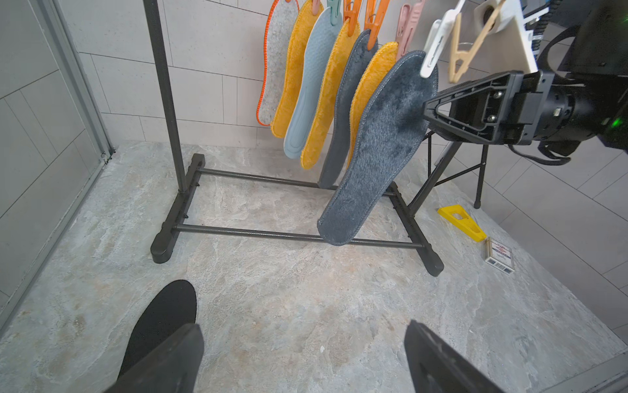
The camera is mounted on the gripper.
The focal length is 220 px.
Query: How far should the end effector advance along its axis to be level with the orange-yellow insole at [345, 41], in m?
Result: Approximately 0.304 meters.
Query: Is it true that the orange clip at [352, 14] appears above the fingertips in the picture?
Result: Yes.
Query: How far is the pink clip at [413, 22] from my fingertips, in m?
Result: Roughly 0.308 meters.
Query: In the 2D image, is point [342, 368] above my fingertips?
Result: No.
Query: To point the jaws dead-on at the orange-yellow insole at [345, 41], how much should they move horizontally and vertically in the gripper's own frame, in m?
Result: 0.056 meters to the right and 0.141 meters up in the end effector's frame.
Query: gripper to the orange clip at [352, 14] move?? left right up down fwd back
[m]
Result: It needs 0.062 meters to the right, 0.169 meters up and 0.301 meters forward.
